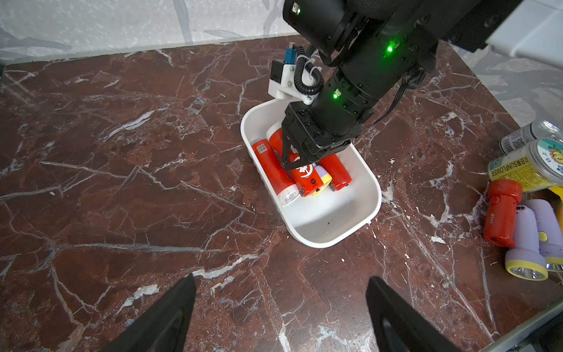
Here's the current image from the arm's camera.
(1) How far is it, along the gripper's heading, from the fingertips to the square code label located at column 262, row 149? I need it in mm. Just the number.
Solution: 268
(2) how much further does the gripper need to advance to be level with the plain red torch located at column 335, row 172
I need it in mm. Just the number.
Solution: 253
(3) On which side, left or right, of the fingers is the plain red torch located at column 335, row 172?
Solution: right
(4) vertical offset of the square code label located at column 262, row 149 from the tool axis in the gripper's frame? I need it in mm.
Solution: down: 33
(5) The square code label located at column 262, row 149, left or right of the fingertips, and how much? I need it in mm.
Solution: left: 32
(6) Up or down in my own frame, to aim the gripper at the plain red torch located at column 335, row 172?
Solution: down
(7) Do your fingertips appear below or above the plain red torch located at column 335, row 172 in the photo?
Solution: below
